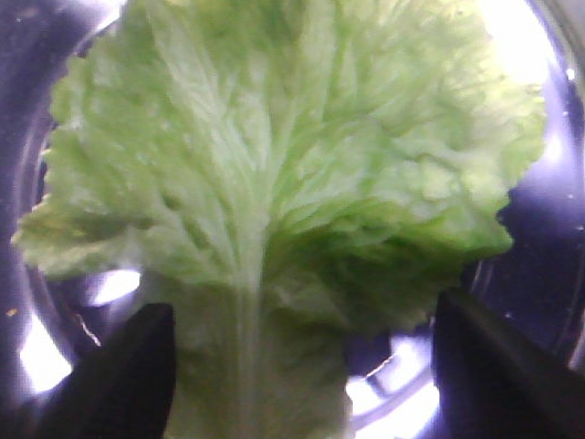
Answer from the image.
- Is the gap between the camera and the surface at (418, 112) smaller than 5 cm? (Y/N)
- N
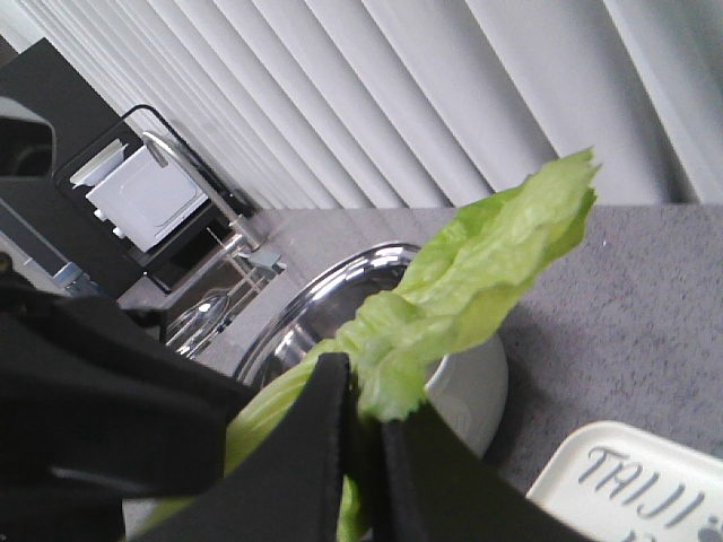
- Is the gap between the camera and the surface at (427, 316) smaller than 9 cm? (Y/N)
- N
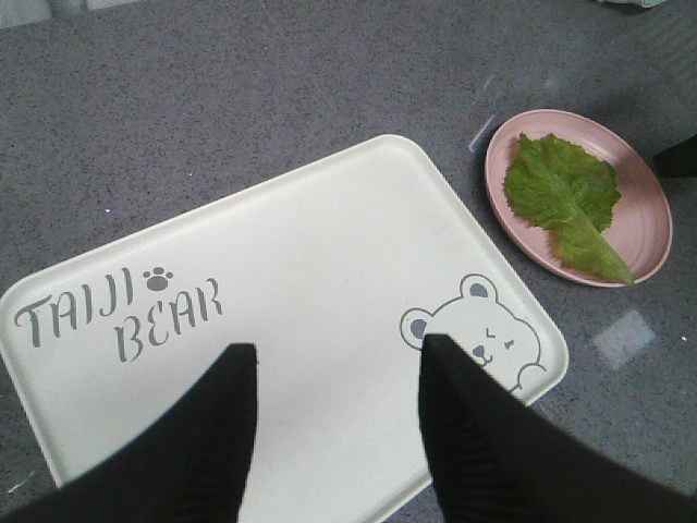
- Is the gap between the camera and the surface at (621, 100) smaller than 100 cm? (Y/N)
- Y
